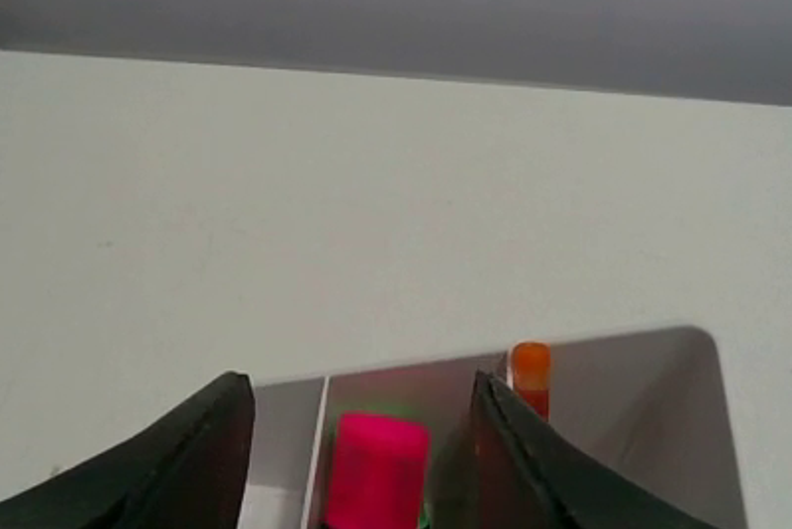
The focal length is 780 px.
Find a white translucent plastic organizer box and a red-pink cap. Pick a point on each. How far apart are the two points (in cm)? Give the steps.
White translucent plastic organizer box: pixel (636, 399), depth ≈ 21.7 cm
Red-pink cap: pixel (381, 452), depth ≈ 21.3 cm
Offset in the image plane ≈ 7.3 cm
Depth offset = 21.7 - 21.3 = 0.4 cm
Straight-line distance = sqrt(offset in the image plane^2 + depth offset^2) = sqrt(7.3^2 + 0.4^2) = 7.3 cm
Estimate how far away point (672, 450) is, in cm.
20.3
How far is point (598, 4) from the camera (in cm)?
45.4
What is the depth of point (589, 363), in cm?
20.7
